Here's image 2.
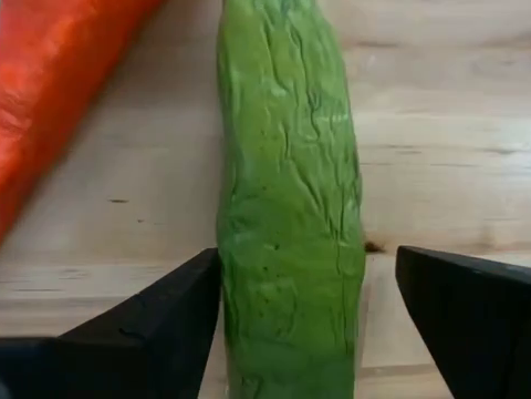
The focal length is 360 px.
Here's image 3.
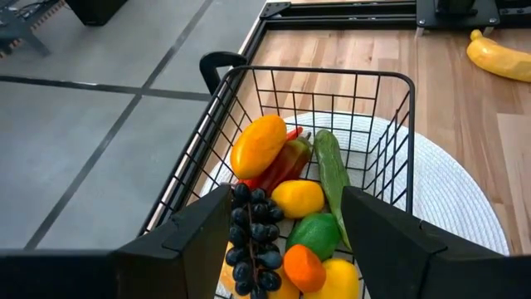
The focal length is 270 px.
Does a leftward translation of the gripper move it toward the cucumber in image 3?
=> No
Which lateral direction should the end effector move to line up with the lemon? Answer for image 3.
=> Right
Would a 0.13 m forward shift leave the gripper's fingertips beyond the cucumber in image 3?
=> No
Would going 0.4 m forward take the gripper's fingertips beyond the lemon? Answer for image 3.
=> Yes
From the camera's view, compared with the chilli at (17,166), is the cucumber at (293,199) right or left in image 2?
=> Right
